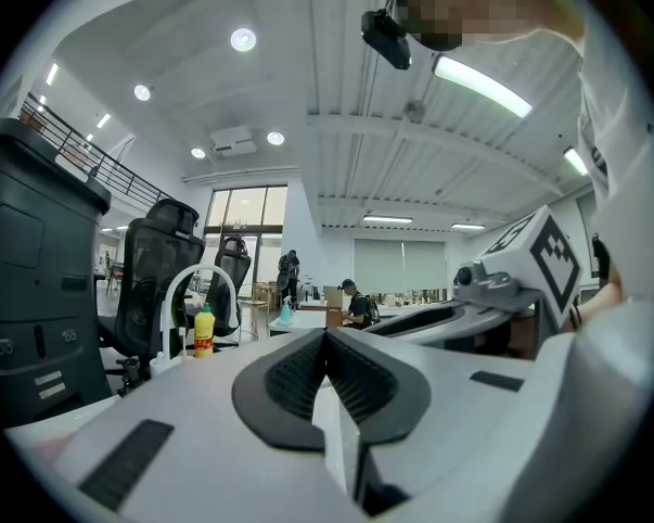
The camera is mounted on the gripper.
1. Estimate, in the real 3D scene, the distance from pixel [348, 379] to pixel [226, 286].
About 1.36 metres.
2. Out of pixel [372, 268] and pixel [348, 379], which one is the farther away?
Pixel [372, 268].
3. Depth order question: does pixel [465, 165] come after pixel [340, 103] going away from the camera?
Yep.
